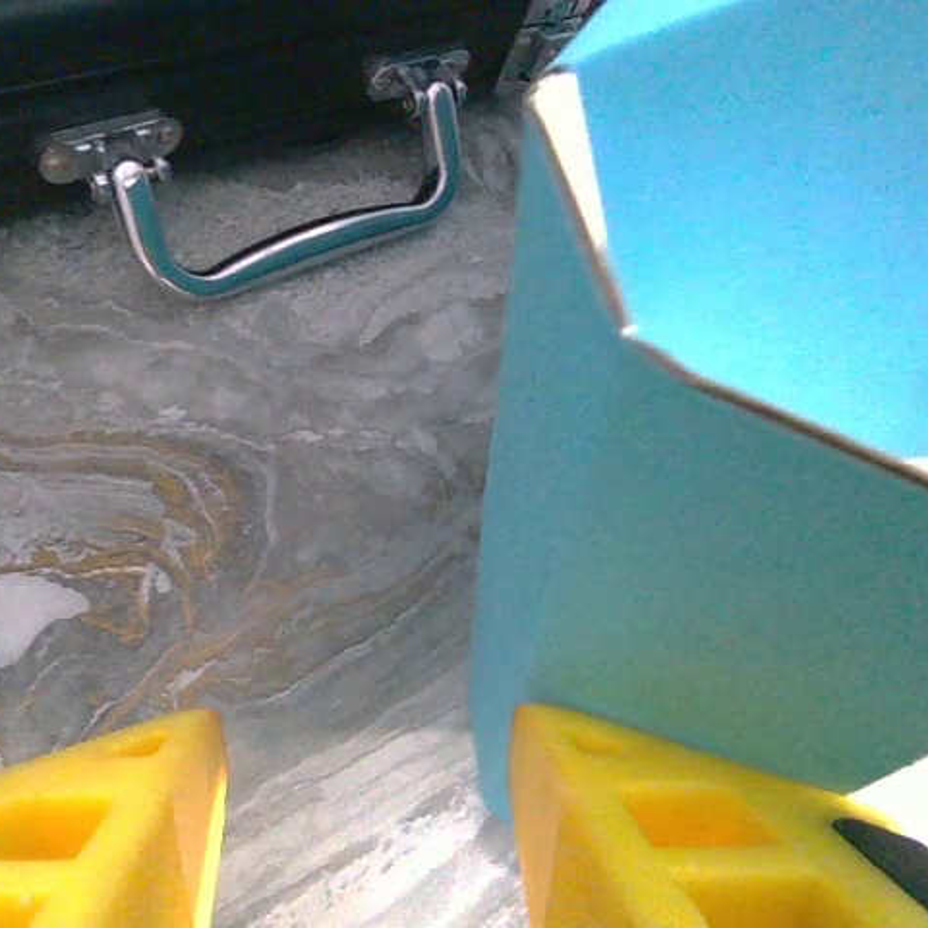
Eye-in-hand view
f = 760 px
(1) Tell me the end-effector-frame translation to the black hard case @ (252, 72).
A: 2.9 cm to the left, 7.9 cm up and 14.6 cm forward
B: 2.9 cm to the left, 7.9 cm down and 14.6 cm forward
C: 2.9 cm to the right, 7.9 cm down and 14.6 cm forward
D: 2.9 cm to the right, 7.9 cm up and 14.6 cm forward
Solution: A
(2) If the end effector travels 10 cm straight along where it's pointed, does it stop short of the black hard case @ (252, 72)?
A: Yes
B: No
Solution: A
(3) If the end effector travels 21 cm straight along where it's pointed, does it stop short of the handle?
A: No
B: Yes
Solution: A
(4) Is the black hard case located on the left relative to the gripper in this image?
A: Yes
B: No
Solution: A
